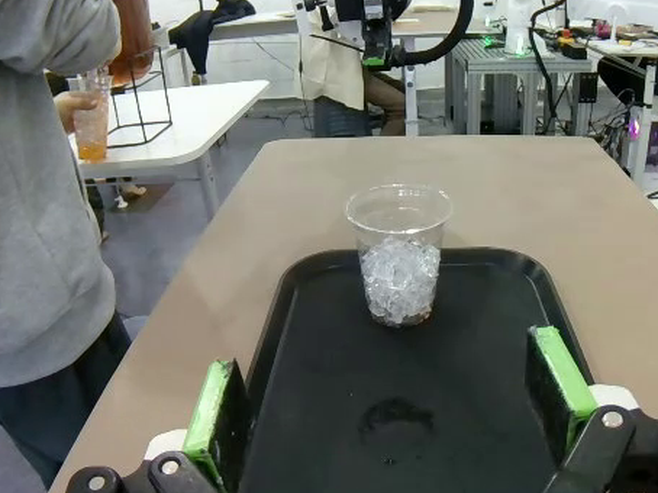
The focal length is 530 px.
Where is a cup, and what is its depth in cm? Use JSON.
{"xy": [390, 215], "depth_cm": 46.1}
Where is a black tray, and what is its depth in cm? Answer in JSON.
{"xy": [390, 427], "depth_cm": 35.6}
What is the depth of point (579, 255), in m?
0.551
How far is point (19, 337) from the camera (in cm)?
42.6
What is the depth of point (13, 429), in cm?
48.4
